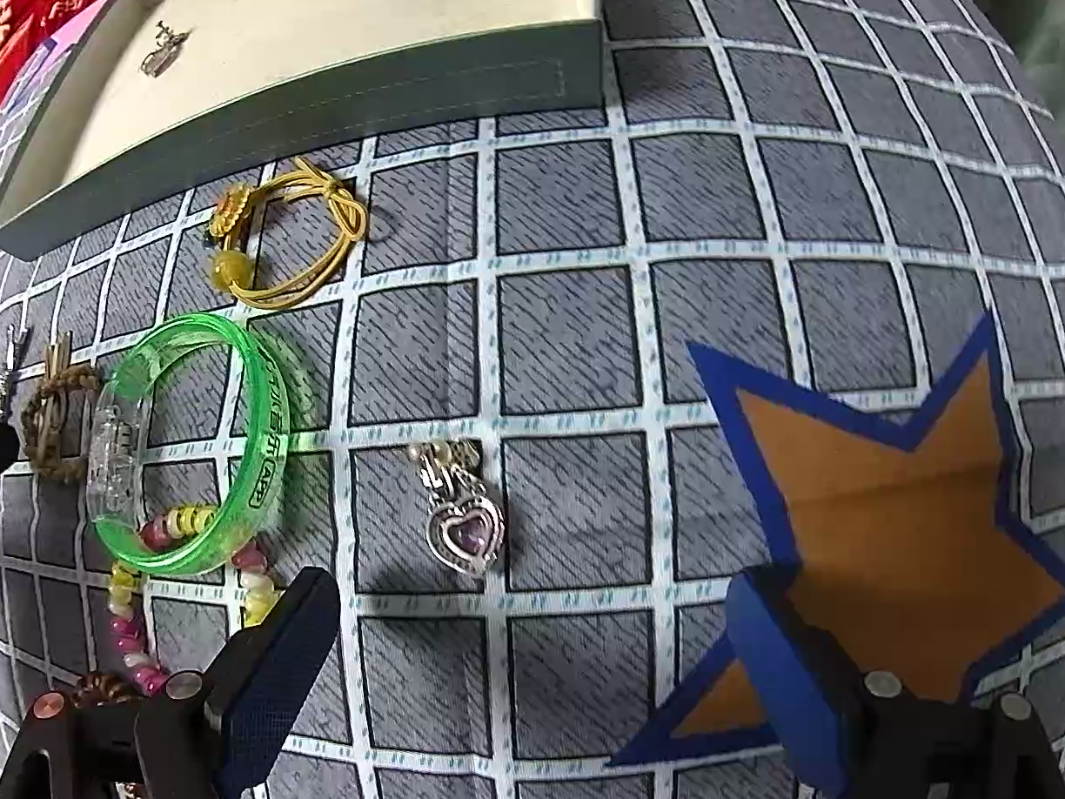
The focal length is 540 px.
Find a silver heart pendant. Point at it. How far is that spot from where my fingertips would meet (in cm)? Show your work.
Where the fingertips would meet: at (534, 579), depth ~ 12.9 cm
Silver heart pendant: at (464, 533), depth ~ 12.4 cm
Ahead = object depth - fingertip depth = 12.4 - 12.9 = -0.5 cm
Right of the fingertips ~ -1.7 cm
Down from the fingertips ~ -1.2 cm
Straight-line distance = sqrt(ahead**2 + right**2 + down**2) = sqrt((-0.5)**2 + (-1.7)**2 + (-1.2)**2) = 2.1 cm
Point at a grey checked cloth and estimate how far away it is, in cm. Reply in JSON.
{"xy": [816, 168], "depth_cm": 13.0}
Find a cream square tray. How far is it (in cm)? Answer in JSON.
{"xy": [304, 50], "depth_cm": 16.0}
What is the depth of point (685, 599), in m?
0.117
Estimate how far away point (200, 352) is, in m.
0.145
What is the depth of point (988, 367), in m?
0.115
